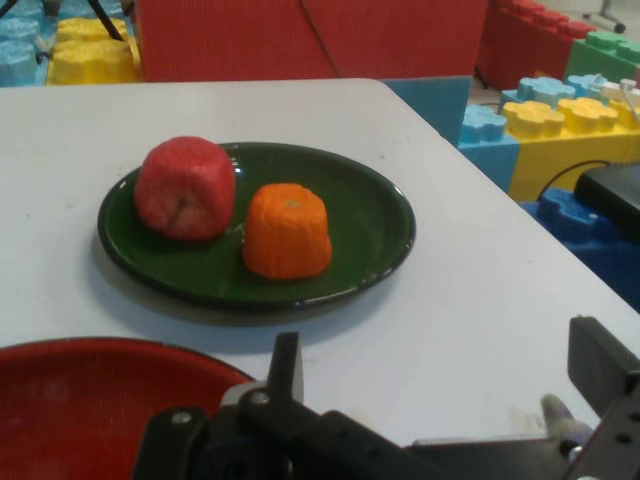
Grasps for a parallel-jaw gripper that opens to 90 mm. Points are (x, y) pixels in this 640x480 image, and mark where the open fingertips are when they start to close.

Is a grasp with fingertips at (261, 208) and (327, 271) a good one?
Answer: Yes

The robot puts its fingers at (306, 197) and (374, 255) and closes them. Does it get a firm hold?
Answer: No

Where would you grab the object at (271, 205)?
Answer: [[228, 236], [346, 243]]

